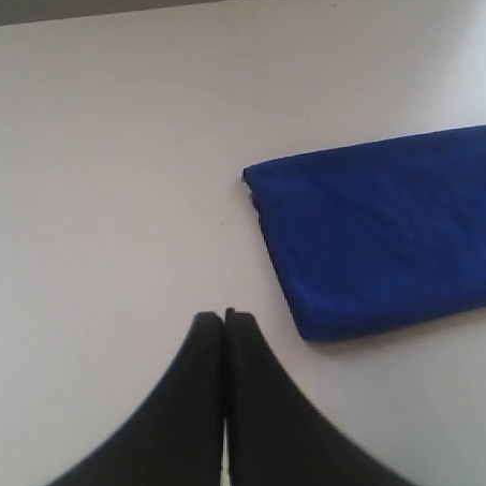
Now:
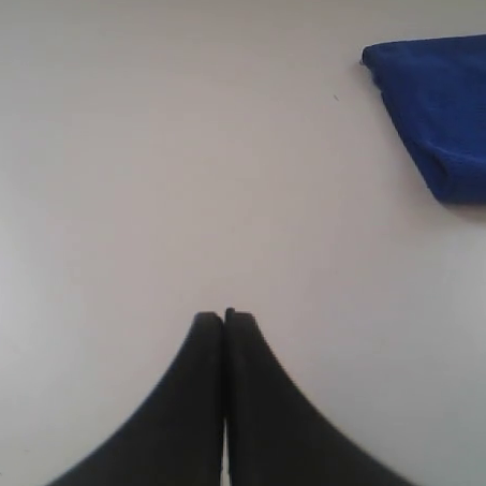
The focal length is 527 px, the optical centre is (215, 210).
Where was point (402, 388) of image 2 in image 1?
out of view
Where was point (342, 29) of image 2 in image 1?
[225, 134]
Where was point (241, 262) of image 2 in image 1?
hidden
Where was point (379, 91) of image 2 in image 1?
[257, 215]
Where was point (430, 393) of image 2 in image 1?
out of view
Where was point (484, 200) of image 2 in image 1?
[335, 337]
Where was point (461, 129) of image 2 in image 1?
[319, 263]
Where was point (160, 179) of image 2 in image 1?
[78, 340]
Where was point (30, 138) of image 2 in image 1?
out of view
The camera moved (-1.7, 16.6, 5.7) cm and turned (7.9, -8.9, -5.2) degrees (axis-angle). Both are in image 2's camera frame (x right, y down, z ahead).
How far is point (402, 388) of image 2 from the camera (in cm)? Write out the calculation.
In image 1: out of view, so can't triangulate
Estimated depth ≈ 23.4 cm
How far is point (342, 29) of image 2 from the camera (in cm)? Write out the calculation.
In image 1: (225, 134)
Lens distortion: small
With the camera's turn undone = (225, 134) rotated by (-7.9, 8.9, 5.2) degrees = (311, 212)
Parallax in y = 212 - 29 = 183 px
Pixels from centre = 212 - 210 = 2 px
Depth = (focal length * move down - pixels from centre * move ahead) / parallax = (527 * 16.6 - 2 * 5.7) / 183 = (8748.2 - 11.4) / 183 = 8736.8 / 183 = 47.7 cm
